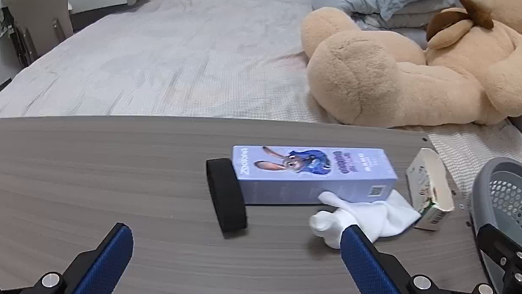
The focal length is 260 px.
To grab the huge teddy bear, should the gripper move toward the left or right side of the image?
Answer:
right
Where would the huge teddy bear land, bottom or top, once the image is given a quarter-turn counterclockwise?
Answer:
top
